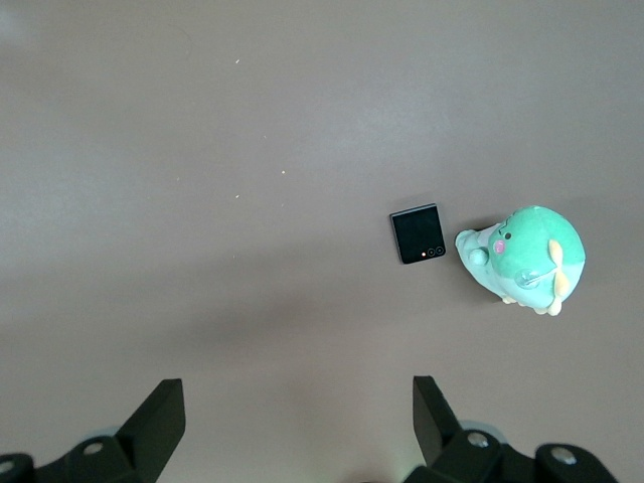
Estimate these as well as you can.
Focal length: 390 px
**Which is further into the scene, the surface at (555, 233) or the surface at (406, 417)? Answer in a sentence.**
The surface at (406, 417) is the more distant one.

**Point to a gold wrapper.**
The camera can't see the gold wrapper from here.

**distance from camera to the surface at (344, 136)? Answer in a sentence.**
It's 59 centimetres away.

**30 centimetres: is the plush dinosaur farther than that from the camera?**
Yes.

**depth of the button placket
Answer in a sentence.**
I can't spot any button placket.

